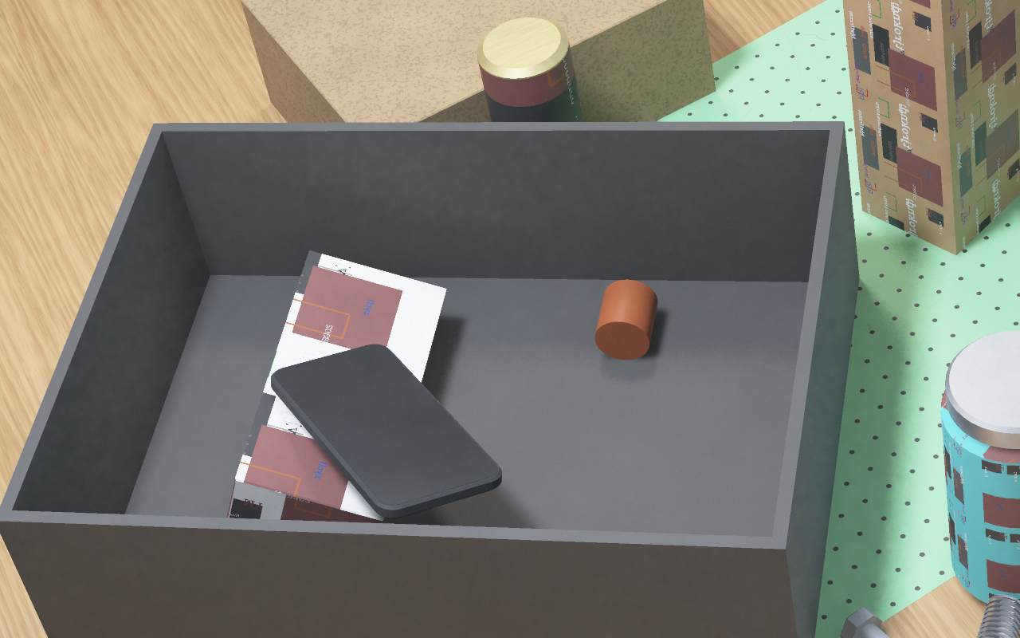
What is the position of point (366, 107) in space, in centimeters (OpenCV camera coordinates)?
(-8.5, -12.5, 157.0)

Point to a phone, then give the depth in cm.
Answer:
(386, 431), 139.9 cm

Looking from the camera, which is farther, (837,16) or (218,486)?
(837,16)

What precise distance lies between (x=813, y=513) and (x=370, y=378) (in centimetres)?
25.9

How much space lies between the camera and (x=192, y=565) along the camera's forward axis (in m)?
1.334

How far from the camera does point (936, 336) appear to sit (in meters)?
1.486

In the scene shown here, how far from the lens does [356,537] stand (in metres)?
1.293

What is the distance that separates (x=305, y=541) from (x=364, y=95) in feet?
1.202

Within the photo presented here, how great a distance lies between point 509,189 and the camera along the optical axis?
1517 millimetres

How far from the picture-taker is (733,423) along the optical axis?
4.791ft

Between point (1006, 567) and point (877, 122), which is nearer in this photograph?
point (1006, 567)

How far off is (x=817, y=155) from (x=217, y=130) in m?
0.344

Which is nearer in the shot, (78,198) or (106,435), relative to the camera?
(106,435)

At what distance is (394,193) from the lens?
153.6cm

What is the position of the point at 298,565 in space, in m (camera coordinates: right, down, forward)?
(-0.105, 0.122, 1.319)

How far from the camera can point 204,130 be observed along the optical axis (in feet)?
5.010

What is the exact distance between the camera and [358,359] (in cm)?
145.9

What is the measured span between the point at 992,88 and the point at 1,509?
1.925 ft
